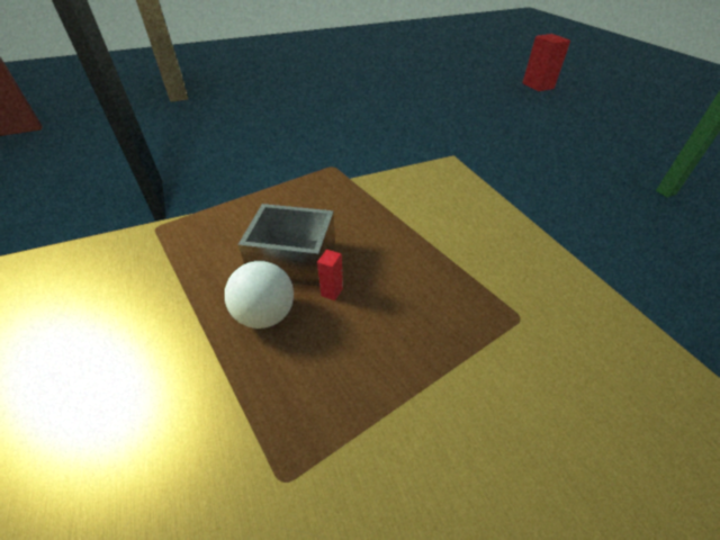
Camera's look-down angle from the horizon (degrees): 45
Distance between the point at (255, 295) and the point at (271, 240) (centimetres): 16.2
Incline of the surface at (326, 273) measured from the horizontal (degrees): 90
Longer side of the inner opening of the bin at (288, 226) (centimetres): 8.4
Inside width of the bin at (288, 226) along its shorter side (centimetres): 7.0
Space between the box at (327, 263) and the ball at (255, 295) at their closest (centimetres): 3.2
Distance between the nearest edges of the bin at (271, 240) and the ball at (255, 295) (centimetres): 1.9
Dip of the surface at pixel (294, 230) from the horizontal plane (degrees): 90
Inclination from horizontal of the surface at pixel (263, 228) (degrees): 89
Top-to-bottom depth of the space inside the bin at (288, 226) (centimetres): 4.9
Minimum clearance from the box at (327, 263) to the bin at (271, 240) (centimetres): 0.7
